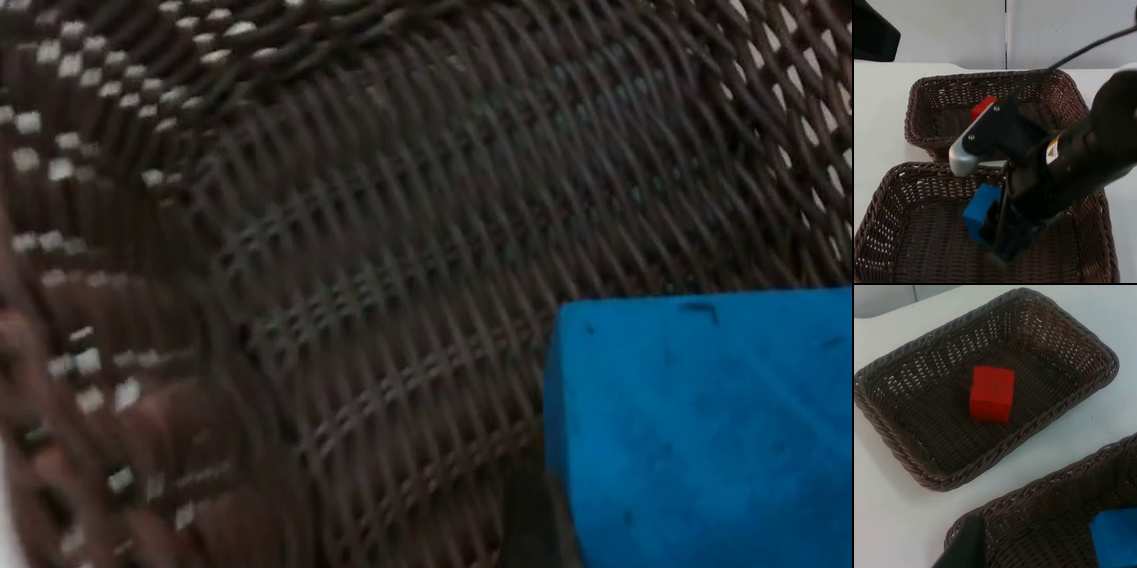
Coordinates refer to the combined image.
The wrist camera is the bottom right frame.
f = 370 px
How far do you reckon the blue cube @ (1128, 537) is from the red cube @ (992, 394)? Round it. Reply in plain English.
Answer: The vector from the blue cube @ (1128, 537) to the red cube @ (992, 394) has a length of 21 cm.
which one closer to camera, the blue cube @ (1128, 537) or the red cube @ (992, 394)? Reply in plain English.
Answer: In this photo, of the blue cube @ (1128, 537) and the red cube @ (992, 394), the one closer to the camera is the blue cube.
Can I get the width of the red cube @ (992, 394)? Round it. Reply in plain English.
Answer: The red cube @ (992, 394) is approximately 5 cm in width.
